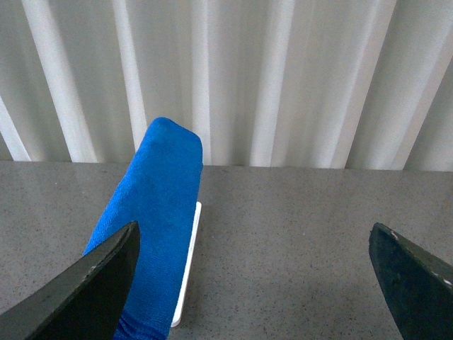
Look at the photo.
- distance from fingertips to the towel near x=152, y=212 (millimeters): 211
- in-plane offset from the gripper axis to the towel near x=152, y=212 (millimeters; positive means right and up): [-85, -111]
